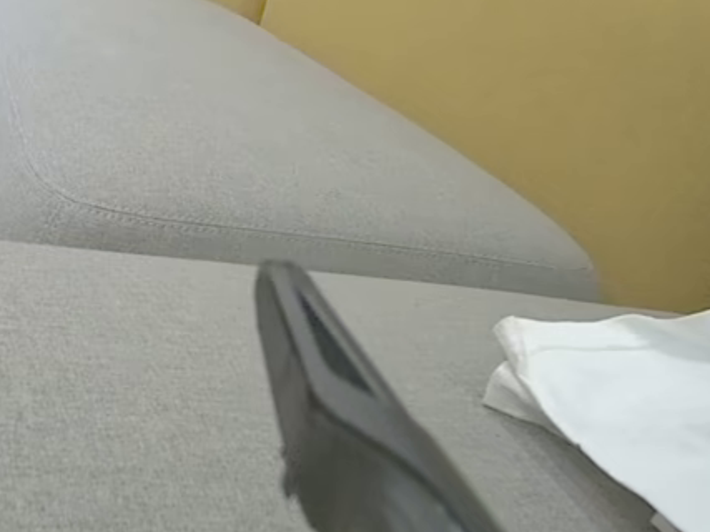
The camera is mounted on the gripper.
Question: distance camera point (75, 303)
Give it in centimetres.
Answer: Approximately 35.0 centimetres.

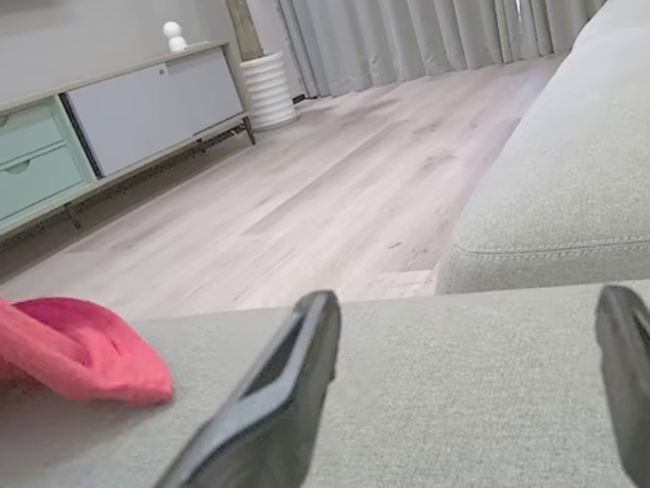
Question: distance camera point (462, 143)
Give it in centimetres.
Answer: Approximately 217.3 centimetres.

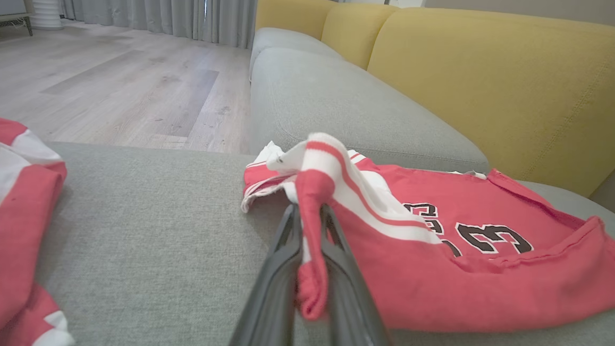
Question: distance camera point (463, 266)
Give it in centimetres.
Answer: Approximately 19.4 centimetres.

